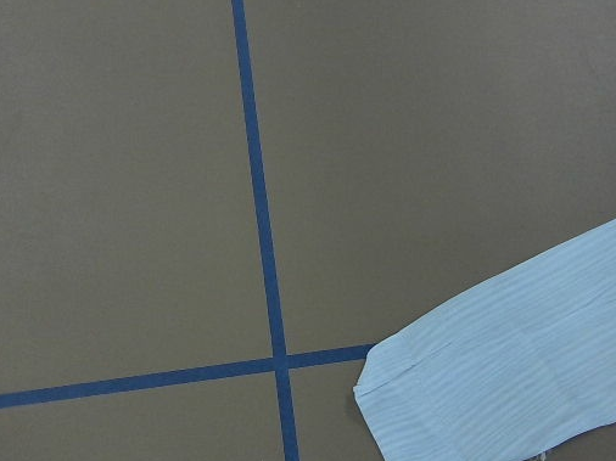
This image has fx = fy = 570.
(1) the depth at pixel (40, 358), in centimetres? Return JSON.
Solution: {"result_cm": 41.7}
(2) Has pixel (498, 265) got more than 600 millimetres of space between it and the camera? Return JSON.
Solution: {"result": false}
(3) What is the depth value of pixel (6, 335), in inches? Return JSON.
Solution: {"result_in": 16.6}
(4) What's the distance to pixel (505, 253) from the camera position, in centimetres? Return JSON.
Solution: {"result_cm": 42.8}
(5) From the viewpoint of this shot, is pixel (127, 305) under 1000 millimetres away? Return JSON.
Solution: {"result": true}
